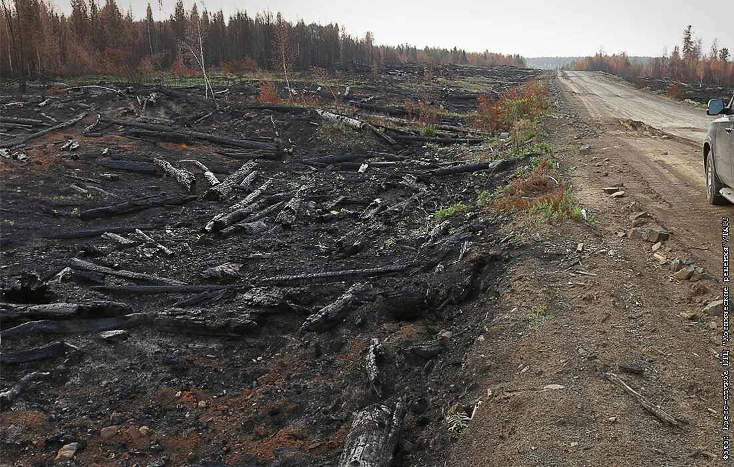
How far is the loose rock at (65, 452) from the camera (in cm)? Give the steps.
Edges: (54, 460), (78, 443)
Physical size ≈ 25.1 cm
Size in the image = sqrt((78 - 54)^2 + (460 - 443)^2) = 29 px
Focal length ≈ 520 px
Depth = focal length * physical size / size in the image = 520 * 25.1 / 29 = 450.1 cm
